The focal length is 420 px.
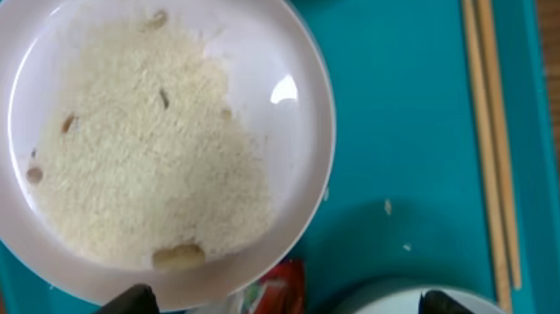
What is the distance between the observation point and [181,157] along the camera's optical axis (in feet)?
0.738

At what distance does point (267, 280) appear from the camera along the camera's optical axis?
0.752 ft

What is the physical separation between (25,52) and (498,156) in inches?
10.12

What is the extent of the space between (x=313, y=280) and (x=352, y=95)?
0.107 meters

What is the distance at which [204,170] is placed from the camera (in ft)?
0.744

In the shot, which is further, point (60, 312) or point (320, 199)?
point (60, 312)

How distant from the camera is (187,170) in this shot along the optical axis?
226 mm

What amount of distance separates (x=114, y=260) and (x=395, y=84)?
18.2 centimetres

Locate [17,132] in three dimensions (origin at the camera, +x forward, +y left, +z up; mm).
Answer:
(222, 137, 13)

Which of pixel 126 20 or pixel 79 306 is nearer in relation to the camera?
pixel 126 20

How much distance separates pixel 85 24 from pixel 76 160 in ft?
0.233

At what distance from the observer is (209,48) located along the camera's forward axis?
22.2cm

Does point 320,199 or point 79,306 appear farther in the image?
point 79,306

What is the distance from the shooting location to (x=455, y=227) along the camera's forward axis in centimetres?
24.0

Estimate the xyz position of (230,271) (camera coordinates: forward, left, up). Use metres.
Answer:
(0.227, 0.026, -0.062)

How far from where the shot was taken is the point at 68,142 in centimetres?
22.6

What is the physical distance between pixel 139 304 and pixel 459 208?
0.201m

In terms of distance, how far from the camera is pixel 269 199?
230 mm

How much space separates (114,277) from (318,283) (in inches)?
4.45

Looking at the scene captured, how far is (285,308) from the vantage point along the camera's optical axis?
0.226 meters

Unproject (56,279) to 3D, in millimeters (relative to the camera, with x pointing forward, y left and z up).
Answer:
(220, 116, -64)
